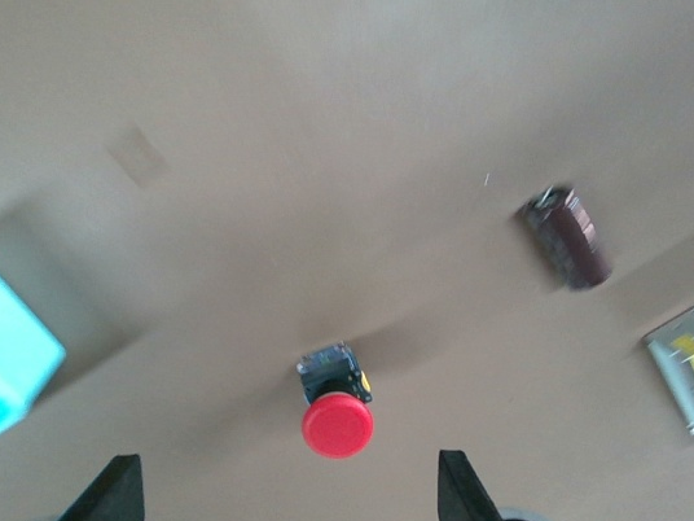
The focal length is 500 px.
Prompt: Compute the lateral displacement of the red button @ (337, 423) from the center of the fingertips. (Unit: centimeters) Answer in a sentence.
Response: The sideways correction needed to align the end effector with the red button @ (337, 423) is 1.7 cm right.

